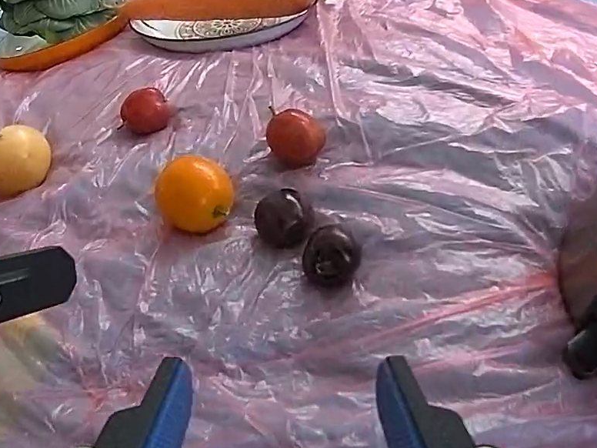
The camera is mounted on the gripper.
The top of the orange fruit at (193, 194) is 2.2 cm above the bed.
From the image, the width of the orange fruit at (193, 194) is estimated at 4.3 cm.
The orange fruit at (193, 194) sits 23.5 cm from the camera.
